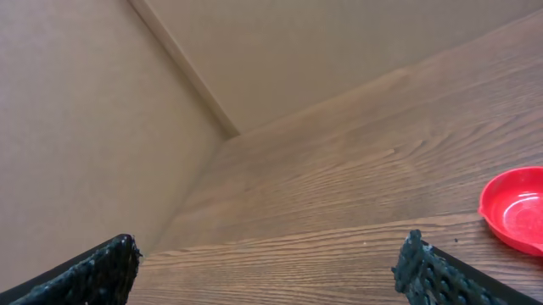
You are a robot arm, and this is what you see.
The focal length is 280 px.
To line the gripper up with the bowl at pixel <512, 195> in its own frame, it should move 19.4 cm to the right and 5.5 cm down.
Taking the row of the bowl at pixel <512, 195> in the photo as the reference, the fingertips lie below it.
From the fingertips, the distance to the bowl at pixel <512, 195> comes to 23.1 cm.
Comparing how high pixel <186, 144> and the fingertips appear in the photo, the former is higher.
